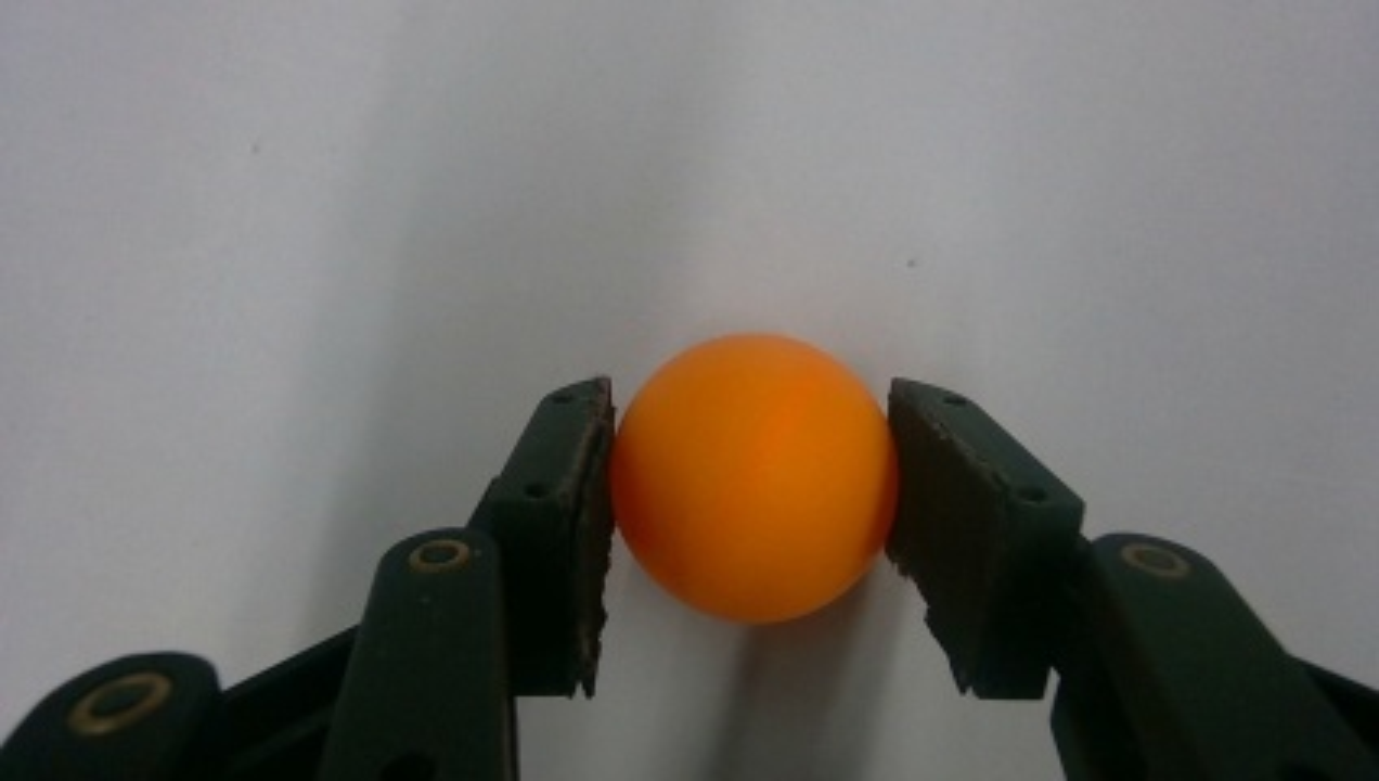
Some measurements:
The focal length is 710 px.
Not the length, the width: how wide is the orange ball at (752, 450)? 1.3 inches.
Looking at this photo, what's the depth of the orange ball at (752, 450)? 3.0 inches.
